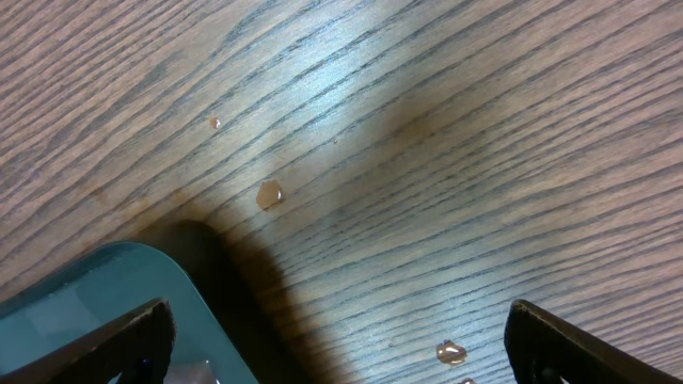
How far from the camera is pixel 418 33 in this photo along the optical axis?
14.1 cm

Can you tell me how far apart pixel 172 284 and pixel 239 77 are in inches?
4.42

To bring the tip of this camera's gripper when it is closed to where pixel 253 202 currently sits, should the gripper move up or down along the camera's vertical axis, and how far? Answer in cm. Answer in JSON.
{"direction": "up", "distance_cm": 2.9}

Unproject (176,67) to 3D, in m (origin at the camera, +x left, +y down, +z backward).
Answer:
(0.073, -0.055, -0.155)

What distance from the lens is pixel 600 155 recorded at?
5.79 inches

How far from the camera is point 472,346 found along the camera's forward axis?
177 millimetres

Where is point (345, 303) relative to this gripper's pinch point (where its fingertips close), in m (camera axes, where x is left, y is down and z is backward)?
(-0.004, 0.023, -0.083)

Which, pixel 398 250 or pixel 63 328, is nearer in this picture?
pixel 398 250

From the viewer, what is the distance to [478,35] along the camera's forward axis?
140 mm

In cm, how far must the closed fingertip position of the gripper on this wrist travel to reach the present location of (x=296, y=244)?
8.0

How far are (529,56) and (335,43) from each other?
0.261 feet

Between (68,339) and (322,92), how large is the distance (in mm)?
203

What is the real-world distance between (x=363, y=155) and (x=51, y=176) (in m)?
0.159

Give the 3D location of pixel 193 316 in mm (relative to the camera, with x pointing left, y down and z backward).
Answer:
(78, 68, -186)

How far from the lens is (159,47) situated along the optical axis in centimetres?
15.3

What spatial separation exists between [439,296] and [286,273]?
0.077 m

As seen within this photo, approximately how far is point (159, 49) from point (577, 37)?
176 millimetres

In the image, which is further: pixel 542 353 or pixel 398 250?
pixel 398 250

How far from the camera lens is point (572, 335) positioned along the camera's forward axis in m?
0.071

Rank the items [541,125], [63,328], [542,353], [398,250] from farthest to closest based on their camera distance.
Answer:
[63,328]
[398,250]
[541,125]
[542,353]

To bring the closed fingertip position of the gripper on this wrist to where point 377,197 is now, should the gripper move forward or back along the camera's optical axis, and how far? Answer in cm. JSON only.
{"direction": "forward", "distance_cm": 6.7}

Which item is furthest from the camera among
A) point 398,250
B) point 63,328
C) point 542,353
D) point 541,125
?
point 63,328

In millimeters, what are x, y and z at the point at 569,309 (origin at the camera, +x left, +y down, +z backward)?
(-113, 58, -167)

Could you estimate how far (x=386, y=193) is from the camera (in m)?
0.160

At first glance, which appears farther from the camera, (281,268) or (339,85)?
(281,268)

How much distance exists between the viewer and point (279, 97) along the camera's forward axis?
0.154 m

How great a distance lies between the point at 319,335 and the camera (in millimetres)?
184
